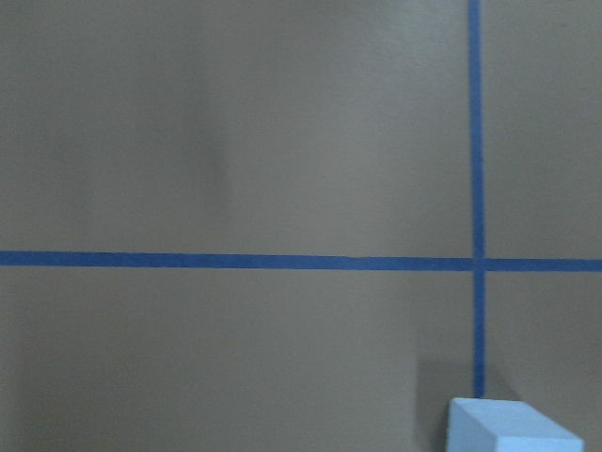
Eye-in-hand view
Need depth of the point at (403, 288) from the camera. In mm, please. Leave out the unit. 332
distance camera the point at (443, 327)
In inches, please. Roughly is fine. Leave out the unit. 13
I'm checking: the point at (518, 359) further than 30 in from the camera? No.
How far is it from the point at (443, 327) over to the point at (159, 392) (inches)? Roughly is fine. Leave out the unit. 8
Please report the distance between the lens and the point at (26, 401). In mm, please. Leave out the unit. 299
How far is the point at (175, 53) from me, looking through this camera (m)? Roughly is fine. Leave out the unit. 0.31
